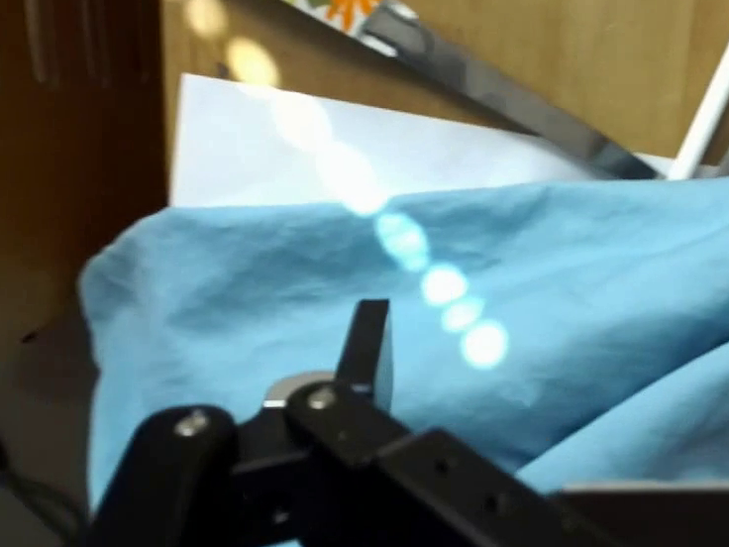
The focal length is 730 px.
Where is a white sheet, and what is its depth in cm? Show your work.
Location: (411, 158)
Endpoints: (174, 139), (596, 177)
Apparent size = √((596 − 174)² + (177 − 139)²) = 424 px
Physical size ≈ 15.6 cm
Depth = focal length × physical size / apparent size = 730 × 15.6 / 424 = 26.9 cm
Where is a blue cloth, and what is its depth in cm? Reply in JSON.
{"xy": [659, 258], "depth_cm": 22.7}
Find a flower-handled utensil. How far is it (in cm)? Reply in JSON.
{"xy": [400, 29], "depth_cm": 25.2}
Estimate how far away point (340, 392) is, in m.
0.117
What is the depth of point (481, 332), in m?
0.237
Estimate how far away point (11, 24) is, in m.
0.304
